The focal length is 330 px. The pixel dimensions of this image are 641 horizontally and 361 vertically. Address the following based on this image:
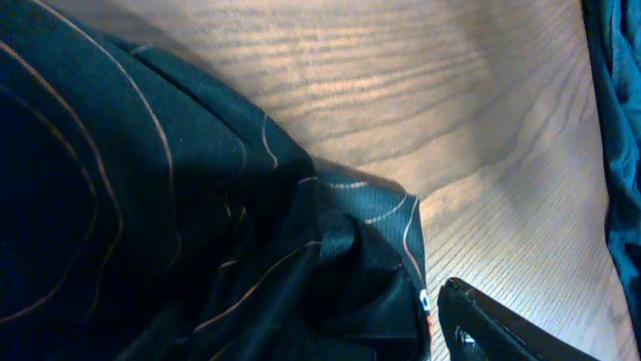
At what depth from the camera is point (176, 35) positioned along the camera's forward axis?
0.109 m

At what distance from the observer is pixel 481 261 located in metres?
0.201

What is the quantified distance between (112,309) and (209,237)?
0.104 feet

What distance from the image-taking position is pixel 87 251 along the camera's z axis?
86 mm

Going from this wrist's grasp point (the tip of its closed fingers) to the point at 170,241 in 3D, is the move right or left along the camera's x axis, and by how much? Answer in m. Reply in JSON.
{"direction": "left", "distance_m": 0.044}

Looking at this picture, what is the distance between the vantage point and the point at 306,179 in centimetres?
12.2

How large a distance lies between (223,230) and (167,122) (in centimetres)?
3.7

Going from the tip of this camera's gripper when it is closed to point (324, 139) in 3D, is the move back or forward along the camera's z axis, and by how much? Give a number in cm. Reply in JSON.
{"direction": "forward", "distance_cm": 4.5}

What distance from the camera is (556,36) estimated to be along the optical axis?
0.313 m

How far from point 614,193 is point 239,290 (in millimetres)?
428

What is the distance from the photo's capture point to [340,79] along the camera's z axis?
5.88 inches

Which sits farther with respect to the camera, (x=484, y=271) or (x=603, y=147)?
(x=603, y=147)

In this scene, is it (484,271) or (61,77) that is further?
(484,271)

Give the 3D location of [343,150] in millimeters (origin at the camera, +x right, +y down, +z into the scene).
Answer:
(9, -14, 146)

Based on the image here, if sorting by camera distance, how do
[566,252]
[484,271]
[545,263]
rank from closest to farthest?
1. [484,271]
2. [545,263]
3. [566,252]

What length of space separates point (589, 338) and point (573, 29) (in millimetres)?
309

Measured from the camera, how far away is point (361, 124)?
0.506 ft

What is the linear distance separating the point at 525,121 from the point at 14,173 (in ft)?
0.978

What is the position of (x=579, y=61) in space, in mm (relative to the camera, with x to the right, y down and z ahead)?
(274, -128, 344)

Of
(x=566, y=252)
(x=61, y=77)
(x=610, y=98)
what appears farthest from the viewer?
(x=610, y=98)

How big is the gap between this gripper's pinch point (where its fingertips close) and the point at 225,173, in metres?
0.048

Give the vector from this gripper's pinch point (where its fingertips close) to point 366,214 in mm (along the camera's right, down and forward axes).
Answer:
(19, -20, 44)

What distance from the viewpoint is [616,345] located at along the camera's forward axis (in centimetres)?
32.4

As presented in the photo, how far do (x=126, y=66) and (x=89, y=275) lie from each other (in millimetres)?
58

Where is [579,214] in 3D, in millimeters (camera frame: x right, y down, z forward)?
(240, 31, 302)

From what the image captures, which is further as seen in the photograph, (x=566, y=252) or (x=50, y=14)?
(x=566, y=252)

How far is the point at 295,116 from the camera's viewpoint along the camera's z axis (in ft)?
0.438
